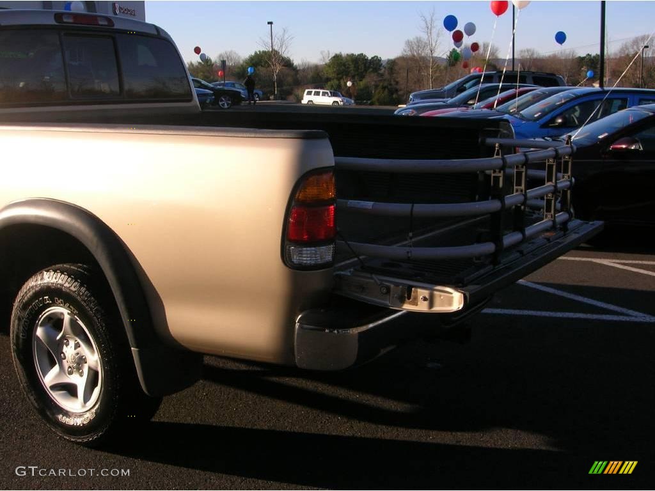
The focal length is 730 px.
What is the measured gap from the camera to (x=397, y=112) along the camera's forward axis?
19641 mm

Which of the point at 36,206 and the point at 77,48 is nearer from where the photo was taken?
the point at 36,206

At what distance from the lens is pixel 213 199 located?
291 cm

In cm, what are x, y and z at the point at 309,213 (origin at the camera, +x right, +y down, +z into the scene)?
(-7, -13, 288)

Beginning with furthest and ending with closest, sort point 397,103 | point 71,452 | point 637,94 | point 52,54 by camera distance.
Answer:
point 397,103, point 637,94, point 52,54, point 71,452

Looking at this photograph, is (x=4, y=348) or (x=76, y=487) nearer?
(x=76, y=487)

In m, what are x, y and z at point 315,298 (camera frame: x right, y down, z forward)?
(-0.05, 0.21, 2.96)

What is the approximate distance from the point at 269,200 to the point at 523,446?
1.81 meters

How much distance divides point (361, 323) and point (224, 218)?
0.69 meters

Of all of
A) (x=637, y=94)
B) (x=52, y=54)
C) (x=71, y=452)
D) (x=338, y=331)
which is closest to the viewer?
(x=338, y=331)

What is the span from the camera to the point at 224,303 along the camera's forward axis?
3.00 metres

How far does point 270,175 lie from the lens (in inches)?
111

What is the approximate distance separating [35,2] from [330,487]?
429 inches

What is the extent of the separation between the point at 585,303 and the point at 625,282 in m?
0.93

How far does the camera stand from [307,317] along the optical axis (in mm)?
2928

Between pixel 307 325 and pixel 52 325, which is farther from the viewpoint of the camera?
pixel 52 325

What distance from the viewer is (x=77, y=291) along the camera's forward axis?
326 centimetres

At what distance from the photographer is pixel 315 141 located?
9.38 ft

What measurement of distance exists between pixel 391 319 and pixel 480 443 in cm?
102

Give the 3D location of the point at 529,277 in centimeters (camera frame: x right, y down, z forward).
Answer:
(186, 29, 671)

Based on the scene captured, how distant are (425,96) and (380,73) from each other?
143 ft

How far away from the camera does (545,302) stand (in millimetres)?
5961

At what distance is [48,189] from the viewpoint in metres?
3.31
